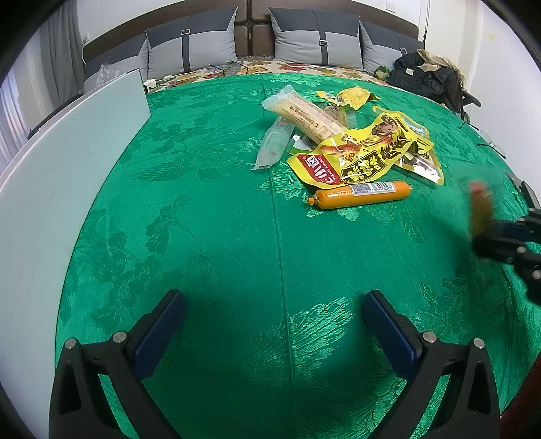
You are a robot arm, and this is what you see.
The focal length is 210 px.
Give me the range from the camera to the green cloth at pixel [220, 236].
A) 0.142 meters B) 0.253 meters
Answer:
A)
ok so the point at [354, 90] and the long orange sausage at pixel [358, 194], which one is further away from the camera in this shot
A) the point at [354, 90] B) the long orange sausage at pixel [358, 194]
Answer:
A)
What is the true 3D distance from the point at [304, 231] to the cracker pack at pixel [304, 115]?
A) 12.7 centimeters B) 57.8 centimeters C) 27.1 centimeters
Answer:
A)
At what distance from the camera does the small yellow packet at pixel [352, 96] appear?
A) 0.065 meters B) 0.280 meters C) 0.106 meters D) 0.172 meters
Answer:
B)
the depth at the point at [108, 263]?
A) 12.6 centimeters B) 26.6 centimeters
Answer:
A)
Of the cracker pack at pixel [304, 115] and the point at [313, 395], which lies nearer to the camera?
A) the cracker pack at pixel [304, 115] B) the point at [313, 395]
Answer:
B)
